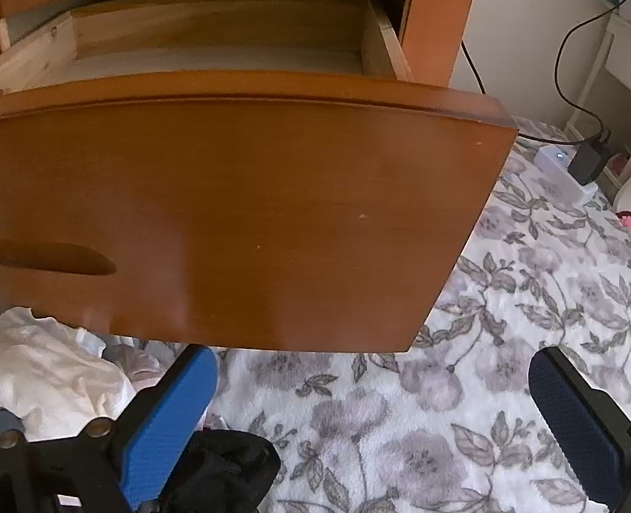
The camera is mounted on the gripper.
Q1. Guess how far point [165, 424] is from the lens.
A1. About 8 cm.

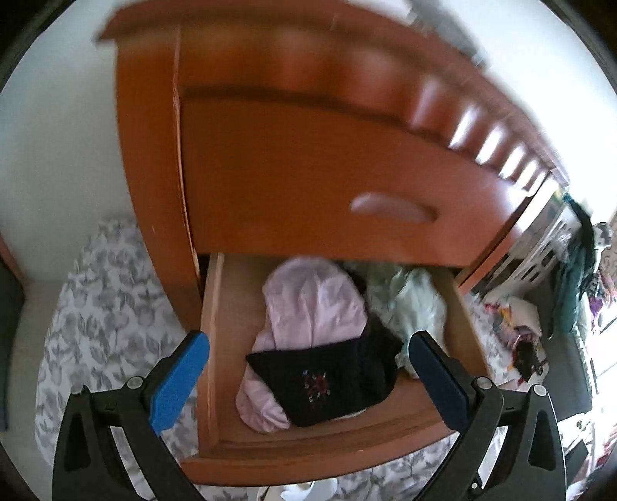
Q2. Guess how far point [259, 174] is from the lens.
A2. About 16 cm.

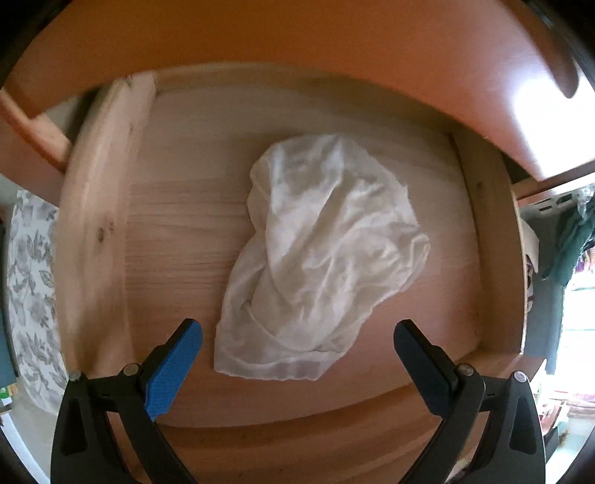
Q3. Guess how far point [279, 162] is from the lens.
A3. About 15 cm.

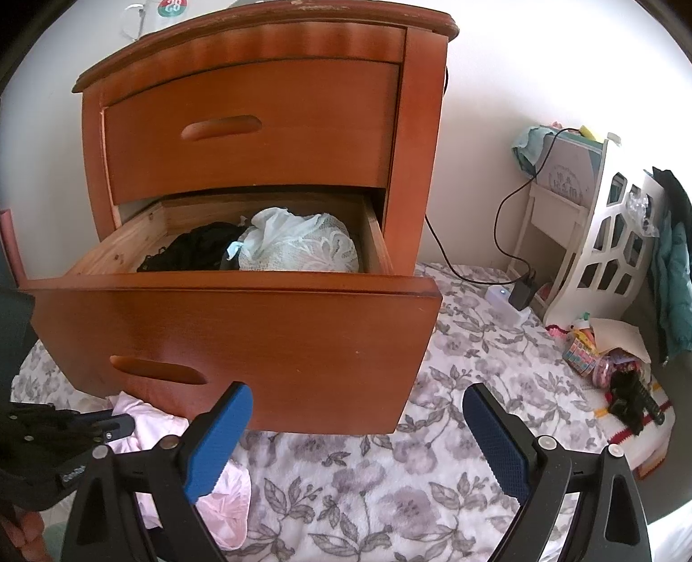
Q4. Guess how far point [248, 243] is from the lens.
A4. About 26 cm.

